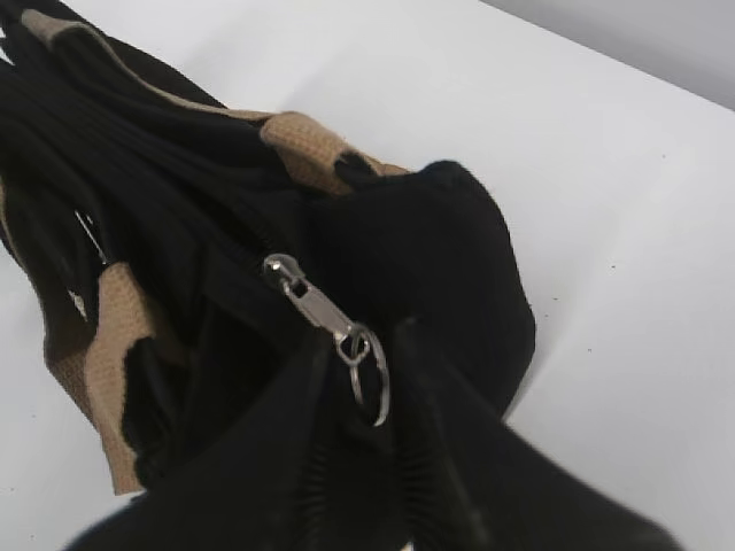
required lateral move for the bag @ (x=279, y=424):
left
